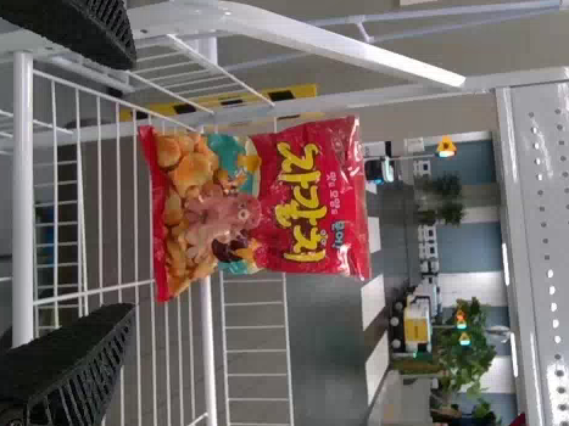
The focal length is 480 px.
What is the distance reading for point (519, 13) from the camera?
1.22m

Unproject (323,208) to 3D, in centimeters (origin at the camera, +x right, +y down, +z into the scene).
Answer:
(4.0, -0.5, 48.1)

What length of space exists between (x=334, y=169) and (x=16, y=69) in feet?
0.94

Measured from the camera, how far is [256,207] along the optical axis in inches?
18.43

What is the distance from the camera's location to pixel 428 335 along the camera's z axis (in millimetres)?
7718

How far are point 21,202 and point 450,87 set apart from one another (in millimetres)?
392

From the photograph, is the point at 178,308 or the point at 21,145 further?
the point at 178,308

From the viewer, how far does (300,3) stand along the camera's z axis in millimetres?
1629

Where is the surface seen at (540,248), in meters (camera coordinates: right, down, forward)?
(0.254, 0.036, 0.457)

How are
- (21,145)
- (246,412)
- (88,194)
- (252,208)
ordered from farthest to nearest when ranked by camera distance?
1. (246,412)
2. (88,194)
3. (252,208)
4. (21,145)

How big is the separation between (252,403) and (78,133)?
722 millimetres

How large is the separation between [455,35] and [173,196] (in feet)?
4.21

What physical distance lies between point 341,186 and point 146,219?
0.40 meters

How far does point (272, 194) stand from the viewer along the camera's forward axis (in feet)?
1.55

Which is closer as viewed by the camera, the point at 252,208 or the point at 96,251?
the point at 252,208

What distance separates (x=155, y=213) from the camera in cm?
49.0

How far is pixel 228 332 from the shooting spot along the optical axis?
1.00 metres

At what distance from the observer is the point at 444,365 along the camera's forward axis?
777.7 centimetres

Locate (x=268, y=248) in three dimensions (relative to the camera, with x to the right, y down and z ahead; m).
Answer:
(-0.015, 0.035, 0.485)

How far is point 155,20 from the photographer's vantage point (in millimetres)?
308

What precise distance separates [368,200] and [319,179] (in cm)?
678.9

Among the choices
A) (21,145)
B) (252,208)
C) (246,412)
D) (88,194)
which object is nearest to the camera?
(21,145)

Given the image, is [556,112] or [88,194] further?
[88,194]
